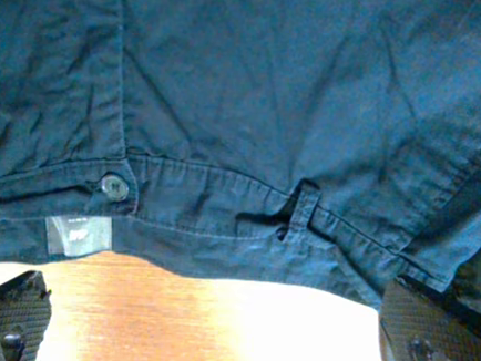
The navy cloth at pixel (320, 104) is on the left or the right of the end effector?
right
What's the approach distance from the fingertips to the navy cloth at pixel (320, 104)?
about 130 mm
